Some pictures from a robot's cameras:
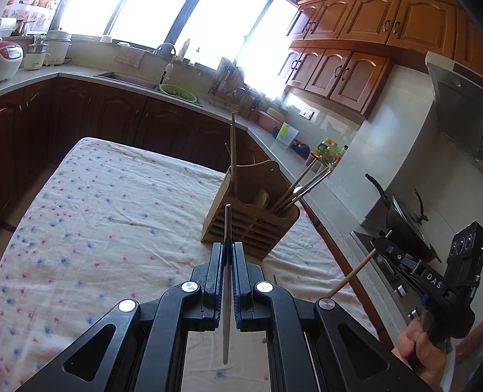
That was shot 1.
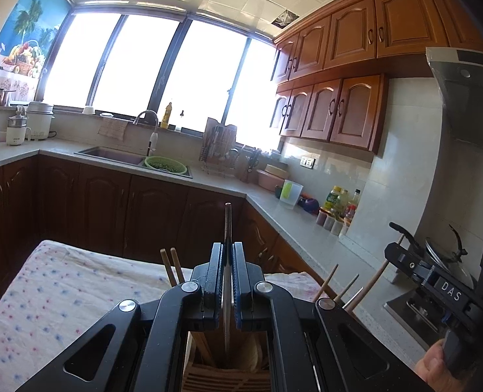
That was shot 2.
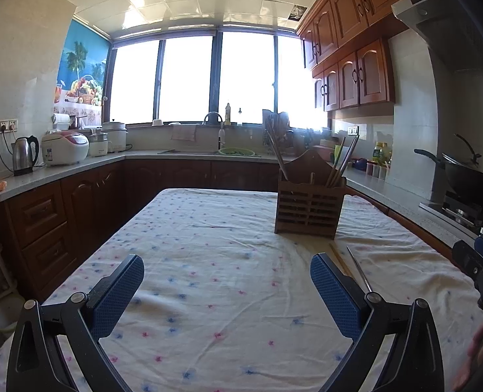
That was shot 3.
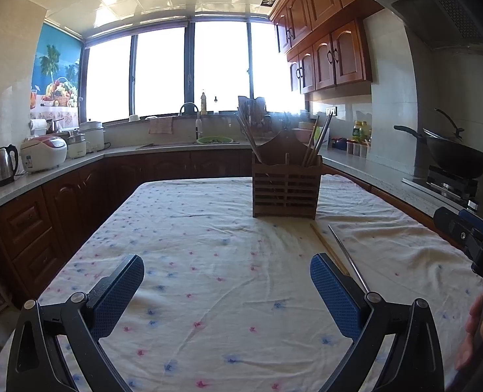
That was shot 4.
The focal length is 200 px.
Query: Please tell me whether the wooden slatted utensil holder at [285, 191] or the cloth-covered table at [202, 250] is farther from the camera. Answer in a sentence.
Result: Between the wooden slatted utensil holder at [285, 191] and the cloth-covered table at [202, 250], the more distant from the lens is the wooden slatted utensil holder.
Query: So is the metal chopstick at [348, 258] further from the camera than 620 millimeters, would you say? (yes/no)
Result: no
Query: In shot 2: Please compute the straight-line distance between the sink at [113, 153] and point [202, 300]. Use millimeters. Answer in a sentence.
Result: Measured in 3D, the distance from the sink at [113, 153] to point [202, 300] is 1617 millimeters.
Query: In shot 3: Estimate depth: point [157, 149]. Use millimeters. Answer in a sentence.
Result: Point [157, 149] appears at a camera distance of 1917 millimeters.
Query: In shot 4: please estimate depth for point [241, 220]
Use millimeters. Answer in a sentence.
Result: The camera is separated from point [241, 220] by 424 millimeters.
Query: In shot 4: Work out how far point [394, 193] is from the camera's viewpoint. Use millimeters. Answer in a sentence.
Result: From where the picture was taken, point [394, 193] is about 498 millimeters away.
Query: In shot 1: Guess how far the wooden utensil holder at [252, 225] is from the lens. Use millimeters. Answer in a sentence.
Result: The scene depth at the wooden utensil holder at [252, 225] is 367 millimeters.
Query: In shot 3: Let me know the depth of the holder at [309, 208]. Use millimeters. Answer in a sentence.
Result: The camera is separated from the holder at [309, 208] by 412 millimeters.
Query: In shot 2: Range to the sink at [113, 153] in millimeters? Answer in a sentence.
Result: The image puts the sink at [113, 153] at a depth of 1319 millimeters.
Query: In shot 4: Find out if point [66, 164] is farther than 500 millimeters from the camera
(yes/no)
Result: yes
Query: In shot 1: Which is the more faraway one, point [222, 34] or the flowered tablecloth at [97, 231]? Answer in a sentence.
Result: Of the two, point [222, 34] and the flowered tablecloth at [97, 231], the farther is point [222, 34].
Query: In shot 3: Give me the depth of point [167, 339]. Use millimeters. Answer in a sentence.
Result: Relative to the camera, point [167, 339] sits at a depth of 163 millimeters.
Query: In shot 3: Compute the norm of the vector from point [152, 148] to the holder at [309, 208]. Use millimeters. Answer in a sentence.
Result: Point [152, 148] and the holder at [309, 208] sit about 1903 millimeters from each other.
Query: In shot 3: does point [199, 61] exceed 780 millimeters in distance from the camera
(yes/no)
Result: yes
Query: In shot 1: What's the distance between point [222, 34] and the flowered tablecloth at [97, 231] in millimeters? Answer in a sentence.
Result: The actual distance between point [222, 34] and the flowered tablecloth at [97, 231] is close to 2027 millimeters.
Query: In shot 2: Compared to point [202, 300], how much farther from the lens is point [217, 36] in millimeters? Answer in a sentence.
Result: The range offset of point [217, 36] beyond point [202, 300] is 1470 millimeters.
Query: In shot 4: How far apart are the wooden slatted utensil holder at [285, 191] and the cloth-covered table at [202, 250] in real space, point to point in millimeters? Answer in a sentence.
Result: The distance of the wooden slatted utensil holder at [285, 191] from the cloth-covered table at [202, 250] is about 210 millimeters.
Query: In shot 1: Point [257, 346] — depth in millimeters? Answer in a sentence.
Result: The image puts point [257, 346] at a depth of 246 millimeters.
